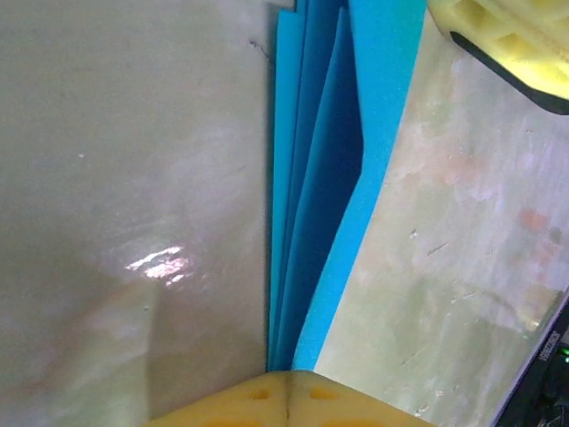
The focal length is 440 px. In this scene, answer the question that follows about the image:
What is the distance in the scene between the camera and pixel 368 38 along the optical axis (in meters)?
0.085

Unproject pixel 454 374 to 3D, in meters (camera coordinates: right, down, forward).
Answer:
(0.075, 0.071, 0.189)

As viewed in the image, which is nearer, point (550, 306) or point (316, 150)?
point (316, 150)

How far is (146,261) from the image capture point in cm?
6.3

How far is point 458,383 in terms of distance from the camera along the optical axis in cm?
19.8

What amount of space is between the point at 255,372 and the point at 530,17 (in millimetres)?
87

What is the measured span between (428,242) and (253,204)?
0.259 ft

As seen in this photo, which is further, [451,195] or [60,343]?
[451,195]

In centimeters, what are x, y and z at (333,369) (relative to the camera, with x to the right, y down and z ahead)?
(1.2, 4.0, 11.0)

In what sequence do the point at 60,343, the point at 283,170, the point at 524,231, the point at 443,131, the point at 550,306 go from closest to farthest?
the point at 60,343 → the point at 283,170 → the point at 443,131 → the point at 524,231 → the point at 550,306

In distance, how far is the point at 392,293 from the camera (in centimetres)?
12.5

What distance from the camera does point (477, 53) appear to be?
4.35 inches

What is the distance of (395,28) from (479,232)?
0.106m

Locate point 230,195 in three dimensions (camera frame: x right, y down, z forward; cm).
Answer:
(-0.9, -0.3, 7.2)

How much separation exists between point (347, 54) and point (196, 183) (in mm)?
39

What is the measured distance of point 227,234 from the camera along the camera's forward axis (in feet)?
0.242

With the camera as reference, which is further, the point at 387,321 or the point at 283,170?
the point at 387,321

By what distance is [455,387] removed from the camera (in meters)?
0.195

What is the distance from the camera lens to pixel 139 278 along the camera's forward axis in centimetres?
6.3

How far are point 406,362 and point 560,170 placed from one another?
0.181 m

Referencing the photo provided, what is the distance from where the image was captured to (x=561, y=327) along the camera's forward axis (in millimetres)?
378

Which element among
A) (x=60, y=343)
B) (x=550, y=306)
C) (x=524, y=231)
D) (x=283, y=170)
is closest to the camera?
(x=60, y=343)

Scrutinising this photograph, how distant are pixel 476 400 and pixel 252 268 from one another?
20.9 cm
